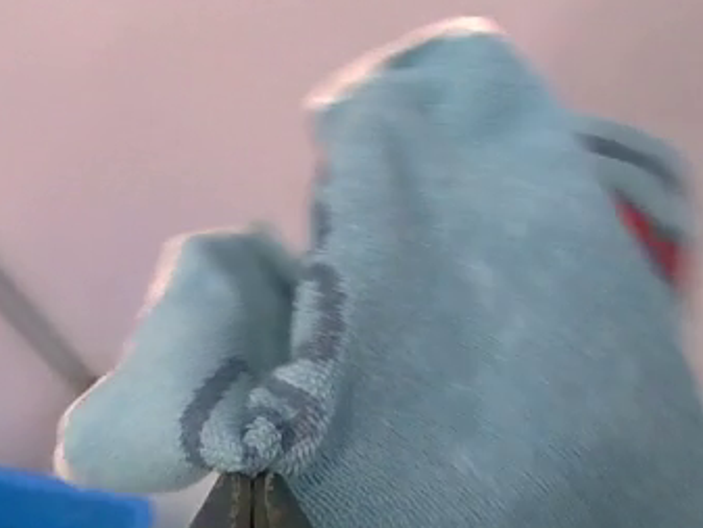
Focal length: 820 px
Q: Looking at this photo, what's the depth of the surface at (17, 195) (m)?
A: 0.903 m
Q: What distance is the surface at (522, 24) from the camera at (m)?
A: 0.571 m
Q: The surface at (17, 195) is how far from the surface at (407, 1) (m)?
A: 0.542 m
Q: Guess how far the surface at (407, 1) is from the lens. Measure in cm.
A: 58.1 cm
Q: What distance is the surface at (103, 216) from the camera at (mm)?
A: 886 mm
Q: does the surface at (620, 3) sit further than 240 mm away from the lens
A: yes
